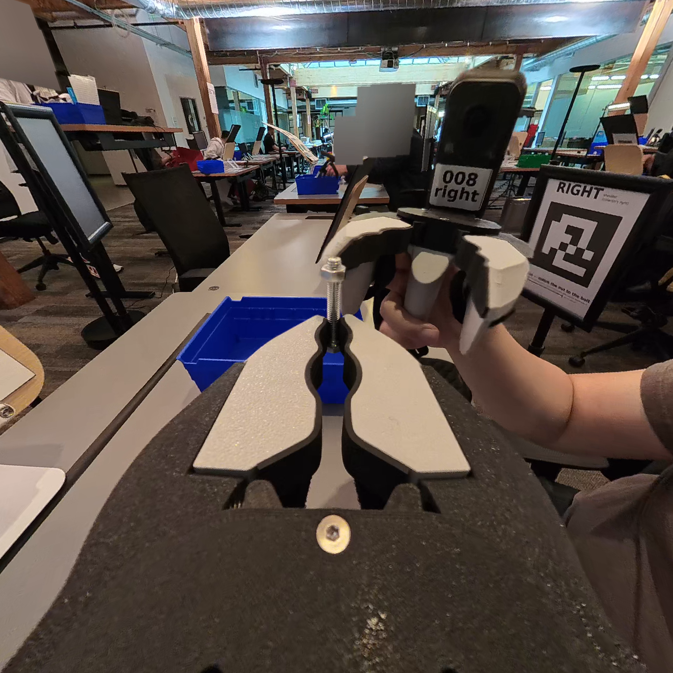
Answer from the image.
Pixel (669,600) is at a depth of 0.3m.
Pixel (669,600) lies at a distance from pixel (214,192) of about 4.7m.
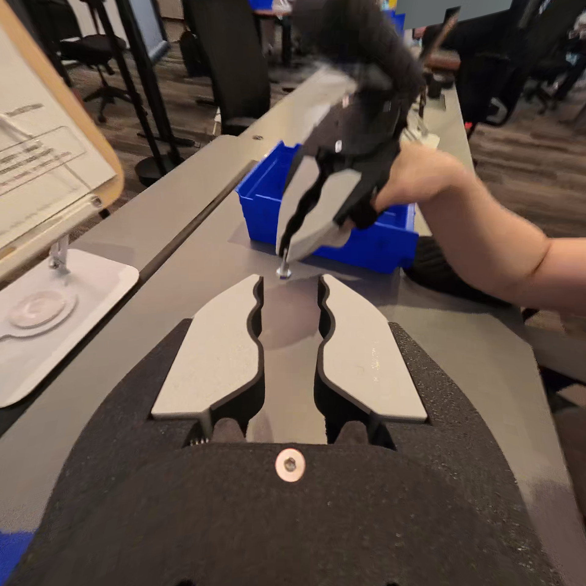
Pixel (299,332) is at a depth of 0.3m.
Pixel (522,545) lies at a distance from pixel (415,116) of about 1.1m.
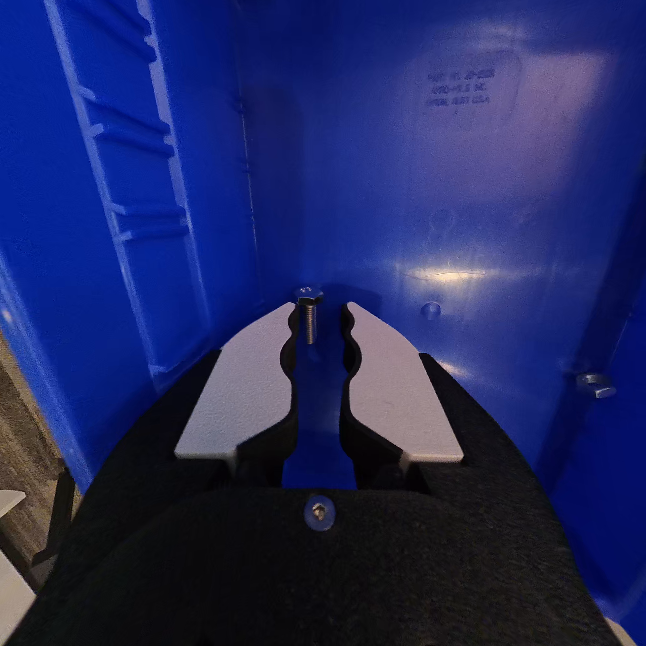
Pixel (171,248) is at a depth of 0.1m.
Pixel (291,266) lies at a distance from pixel (11,243) of about 0.1m.
